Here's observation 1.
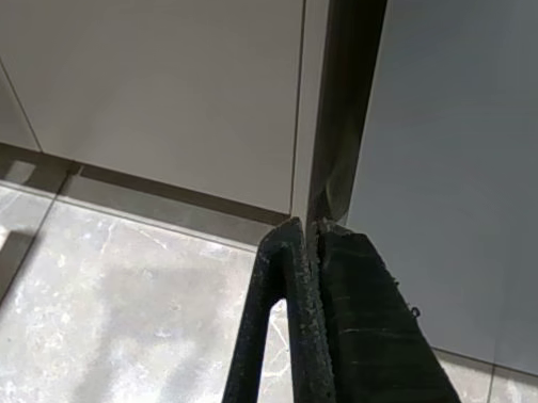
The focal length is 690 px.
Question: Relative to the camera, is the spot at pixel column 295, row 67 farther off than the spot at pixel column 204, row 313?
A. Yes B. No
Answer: B

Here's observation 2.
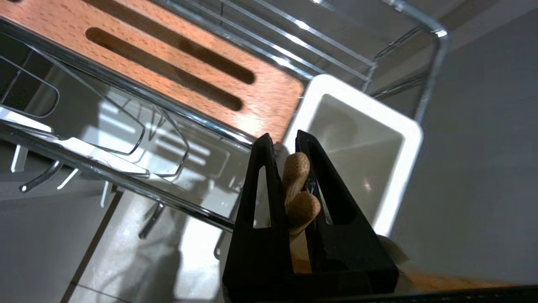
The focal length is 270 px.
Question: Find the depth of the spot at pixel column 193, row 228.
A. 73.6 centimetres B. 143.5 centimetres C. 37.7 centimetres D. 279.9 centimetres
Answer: A

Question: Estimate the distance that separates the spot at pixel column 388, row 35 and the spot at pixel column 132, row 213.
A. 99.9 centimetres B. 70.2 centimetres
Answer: B

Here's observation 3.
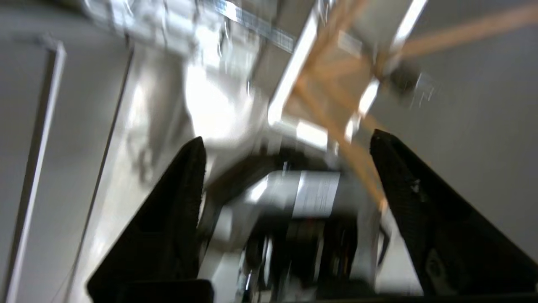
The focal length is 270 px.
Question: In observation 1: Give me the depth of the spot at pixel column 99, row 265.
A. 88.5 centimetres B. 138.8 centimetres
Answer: A

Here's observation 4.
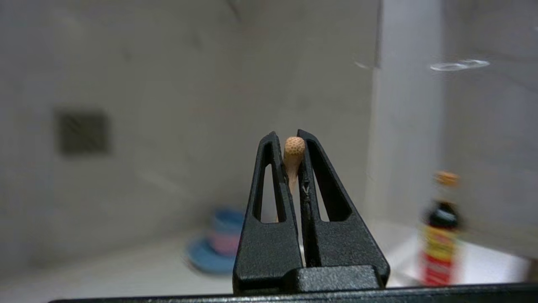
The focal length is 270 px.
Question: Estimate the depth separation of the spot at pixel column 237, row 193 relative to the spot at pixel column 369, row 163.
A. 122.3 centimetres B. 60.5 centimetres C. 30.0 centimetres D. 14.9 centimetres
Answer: C

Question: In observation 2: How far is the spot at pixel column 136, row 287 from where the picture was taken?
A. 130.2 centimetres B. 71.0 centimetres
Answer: B

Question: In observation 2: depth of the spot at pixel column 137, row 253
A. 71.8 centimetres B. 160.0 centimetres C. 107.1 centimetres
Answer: A

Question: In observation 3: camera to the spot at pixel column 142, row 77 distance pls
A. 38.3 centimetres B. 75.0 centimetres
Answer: B

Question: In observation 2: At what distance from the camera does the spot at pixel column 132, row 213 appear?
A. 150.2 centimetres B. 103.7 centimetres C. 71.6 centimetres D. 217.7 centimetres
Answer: C

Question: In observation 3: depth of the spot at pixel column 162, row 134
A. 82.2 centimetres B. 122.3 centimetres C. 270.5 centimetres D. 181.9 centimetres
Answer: A

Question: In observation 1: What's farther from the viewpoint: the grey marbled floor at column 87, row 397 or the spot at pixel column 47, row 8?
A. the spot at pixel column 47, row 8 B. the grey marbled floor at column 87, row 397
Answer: B

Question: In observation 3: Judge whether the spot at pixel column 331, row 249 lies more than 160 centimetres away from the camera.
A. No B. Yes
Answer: A

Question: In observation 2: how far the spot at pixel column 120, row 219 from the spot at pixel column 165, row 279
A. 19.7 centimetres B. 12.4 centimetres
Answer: A

